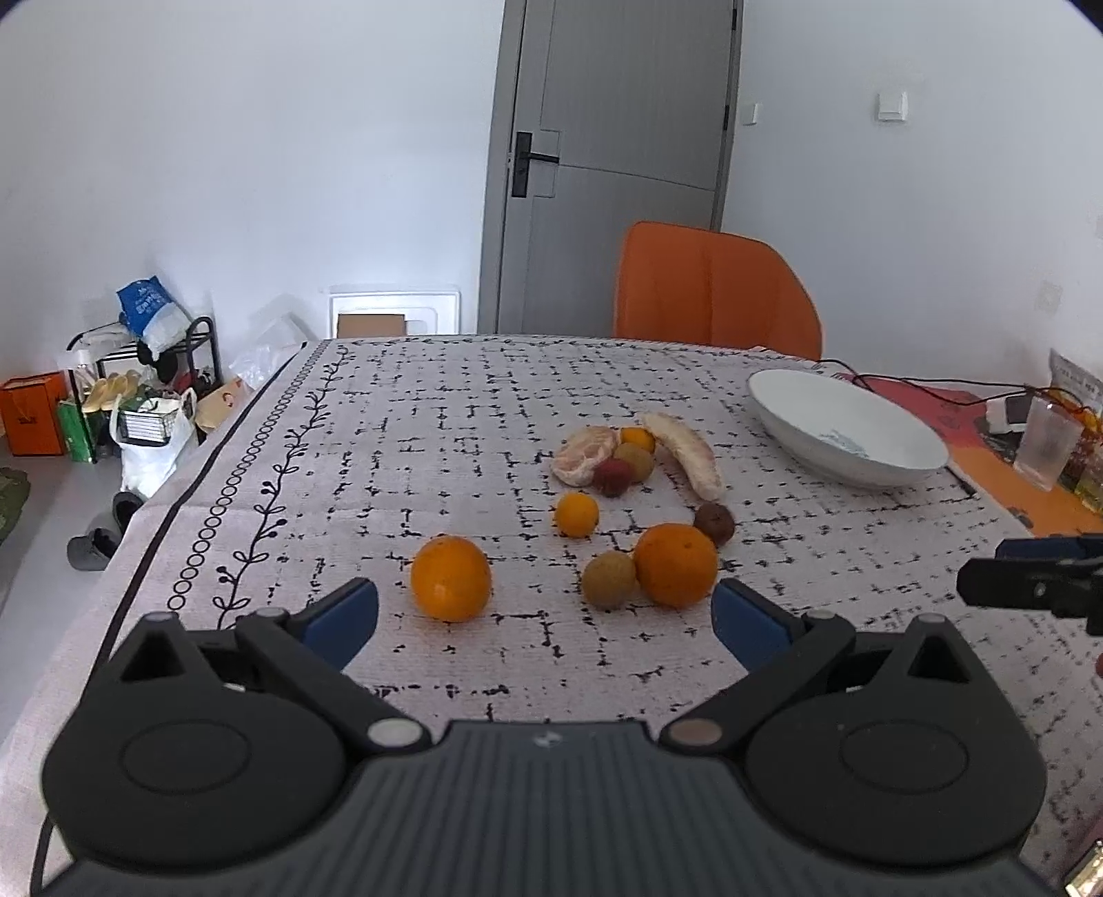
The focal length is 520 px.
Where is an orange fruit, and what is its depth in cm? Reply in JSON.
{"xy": [449, 574], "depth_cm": 20.7}
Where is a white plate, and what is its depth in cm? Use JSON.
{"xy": [844, 431], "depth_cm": 44.8}
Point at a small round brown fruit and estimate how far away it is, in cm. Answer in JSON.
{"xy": [714, 518], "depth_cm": 28.0}
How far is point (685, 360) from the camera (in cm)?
58.0
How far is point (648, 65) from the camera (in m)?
1.394
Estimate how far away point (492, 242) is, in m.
1.644
